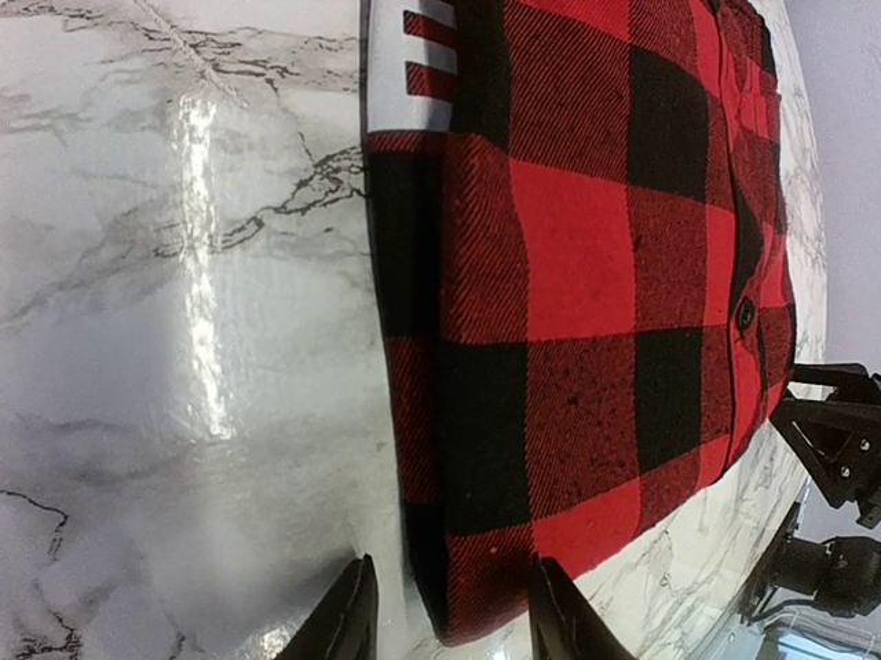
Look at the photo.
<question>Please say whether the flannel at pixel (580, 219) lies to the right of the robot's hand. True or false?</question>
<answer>True</answer>
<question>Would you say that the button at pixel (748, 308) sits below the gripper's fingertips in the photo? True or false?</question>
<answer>False</answer>
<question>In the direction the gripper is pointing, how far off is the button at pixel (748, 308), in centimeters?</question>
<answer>8.1 centimeters</answer>
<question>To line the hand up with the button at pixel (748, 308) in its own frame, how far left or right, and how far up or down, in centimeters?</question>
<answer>Right 11.3 centimeters / up 3.4 centimeters</answer>
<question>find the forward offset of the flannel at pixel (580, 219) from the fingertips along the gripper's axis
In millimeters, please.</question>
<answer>41 millimeters</answer>
